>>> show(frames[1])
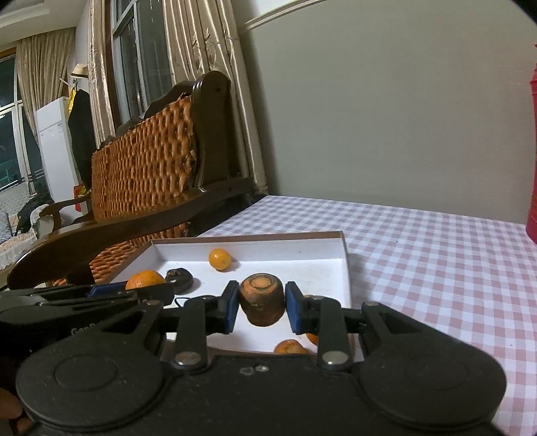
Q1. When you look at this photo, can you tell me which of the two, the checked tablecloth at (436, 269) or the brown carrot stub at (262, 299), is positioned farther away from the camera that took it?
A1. the checked tablecloth

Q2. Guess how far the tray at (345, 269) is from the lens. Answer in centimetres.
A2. 27.2cm

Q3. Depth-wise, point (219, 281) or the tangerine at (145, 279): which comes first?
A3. the tangerine at (145, 279)

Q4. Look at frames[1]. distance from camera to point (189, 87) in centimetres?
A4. 68.2cm

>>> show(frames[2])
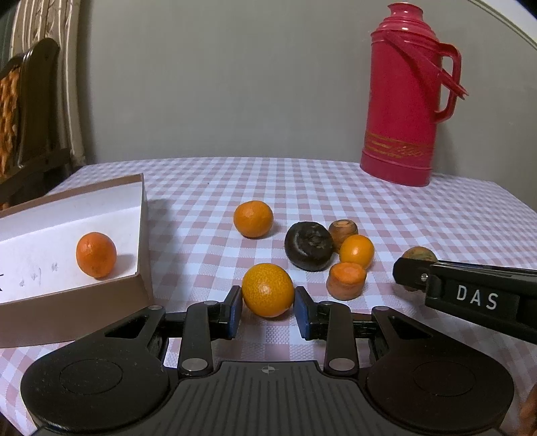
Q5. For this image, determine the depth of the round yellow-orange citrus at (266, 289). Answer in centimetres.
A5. 14.0cm

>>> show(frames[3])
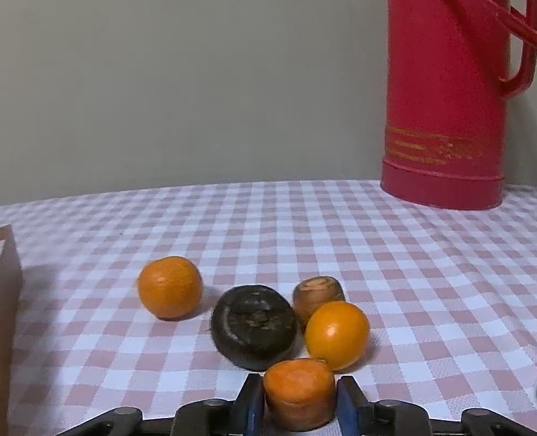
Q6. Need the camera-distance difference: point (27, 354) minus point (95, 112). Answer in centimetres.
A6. -33.3cm

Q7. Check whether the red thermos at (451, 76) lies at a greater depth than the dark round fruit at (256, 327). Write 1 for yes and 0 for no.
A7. 1

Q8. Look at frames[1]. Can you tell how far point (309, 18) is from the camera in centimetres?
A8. 46.4cm

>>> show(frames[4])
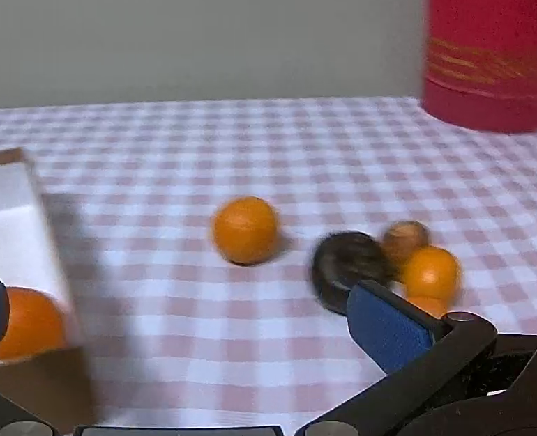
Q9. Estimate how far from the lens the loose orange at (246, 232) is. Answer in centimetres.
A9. 27.8cm

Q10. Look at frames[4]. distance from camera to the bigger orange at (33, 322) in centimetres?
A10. 19.4cm

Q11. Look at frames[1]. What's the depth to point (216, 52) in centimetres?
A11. 62.3cm

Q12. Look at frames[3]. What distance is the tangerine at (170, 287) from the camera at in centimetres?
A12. 22.1cm

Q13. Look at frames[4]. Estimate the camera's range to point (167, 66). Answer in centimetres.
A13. 57.3cm

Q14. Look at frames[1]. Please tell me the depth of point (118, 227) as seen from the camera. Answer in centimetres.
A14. 43.7cm

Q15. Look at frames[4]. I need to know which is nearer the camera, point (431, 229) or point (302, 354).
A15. point (302, 354)

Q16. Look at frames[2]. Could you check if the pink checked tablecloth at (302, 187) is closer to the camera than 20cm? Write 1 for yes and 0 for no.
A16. 0

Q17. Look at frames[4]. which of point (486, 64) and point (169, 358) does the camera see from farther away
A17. point (486, 64)

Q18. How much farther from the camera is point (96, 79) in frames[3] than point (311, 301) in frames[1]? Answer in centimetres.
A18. 41.4cm

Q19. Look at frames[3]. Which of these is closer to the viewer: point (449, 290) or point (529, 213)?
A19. point (449, 290)

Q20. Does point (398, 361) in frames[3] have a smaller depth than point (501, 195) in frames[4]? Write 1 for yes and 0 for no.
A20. 1

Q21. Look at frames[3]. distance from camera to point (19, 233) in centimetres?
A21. 40.6cm

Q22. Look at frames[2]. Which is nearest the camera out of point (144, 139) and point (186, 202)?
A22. point (186, 202)

